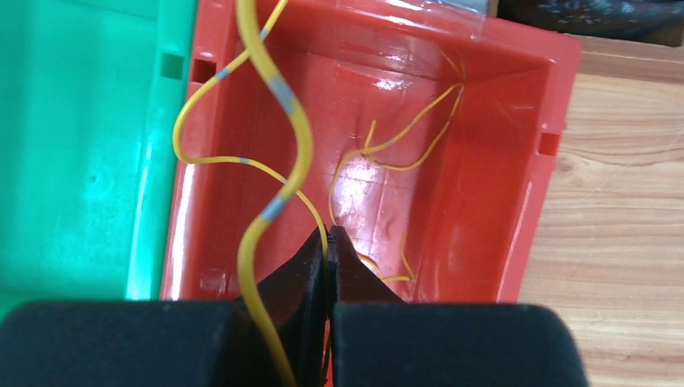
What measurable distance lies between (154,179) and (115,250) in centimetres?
10.2

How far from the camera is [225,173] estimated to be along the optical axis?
5.63 inches

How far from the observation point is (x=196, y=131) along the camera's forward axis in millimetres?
118

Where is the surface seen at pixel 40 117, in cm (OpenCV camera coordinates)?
(-14.2, -3.6, 18.5)

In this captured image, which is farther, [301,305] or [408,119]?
[408,119]

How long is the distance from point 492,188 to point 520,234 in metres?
0.022

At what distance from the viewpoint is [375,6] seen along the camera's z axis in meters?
0.116

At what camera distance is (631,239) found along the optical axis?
0.224 metres

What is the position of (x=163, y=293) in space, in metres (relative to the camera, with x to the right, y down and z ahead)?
(-0.057, 0.032, 0.127)

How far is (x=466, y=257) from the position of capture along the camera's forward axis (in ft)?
0.537

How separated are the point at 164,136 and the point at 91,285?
0.128m

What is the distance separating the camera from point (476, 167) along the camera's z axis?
0.543 feet

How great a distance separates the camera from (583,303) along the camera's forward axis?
0.229 metres

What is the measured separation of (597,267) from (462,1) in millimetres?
185

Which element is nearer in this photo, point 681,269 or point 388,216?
point 388,216

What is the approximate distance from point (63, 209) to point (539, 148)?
0.700 feet

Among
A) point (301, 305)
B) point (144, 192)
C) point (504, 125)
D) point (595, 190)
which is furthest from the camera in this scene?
point (595, 190)

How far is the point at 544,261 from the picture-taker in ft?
0.729

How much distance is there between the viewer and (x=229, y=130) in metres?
0.136

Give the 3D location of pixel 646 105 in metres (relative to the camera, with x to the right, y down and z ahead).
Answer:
(0.166, -0.048, 0.210)

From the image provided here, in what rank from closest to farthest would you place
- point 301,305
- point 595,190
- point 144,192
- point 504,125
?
1. point 301,305
2. point 144,192
3. point 504,125
4. point 595,190

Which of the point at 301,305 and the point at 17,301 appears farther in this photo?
the point at 17,301

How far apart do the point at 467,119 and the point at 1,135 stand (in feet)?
0.715
